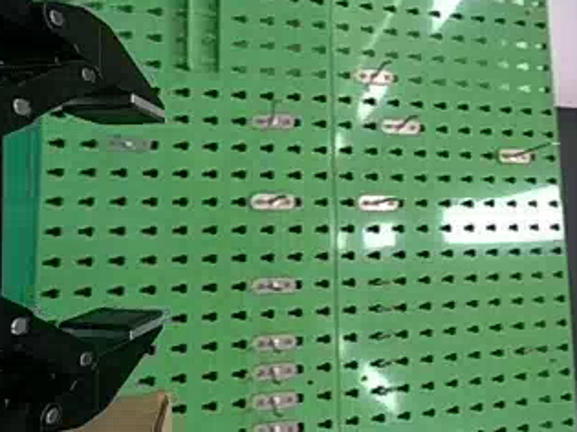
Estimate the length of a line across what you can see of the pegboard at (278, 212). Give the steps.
Actual span ≈ 109.7 cm
Edge pixels: (39, 212), (561, 212)
Span in the image = 561 - 39 = 522 px
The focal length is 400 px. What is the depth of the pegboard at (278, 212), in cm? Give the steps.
Distance = focal length · actual span / span in the image = 400 · 109.7 / 522 = 84.1 cm
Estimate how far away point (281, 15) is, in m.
0.837
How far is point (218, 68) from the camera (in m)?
0.803
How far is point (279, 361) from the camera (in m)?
0.776
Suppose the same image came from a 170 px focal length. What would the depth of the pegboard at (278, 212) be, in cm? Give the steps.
Distance = focal length · actual span / span in the image = 170 · 109.7 / 522 = 35.7 cm
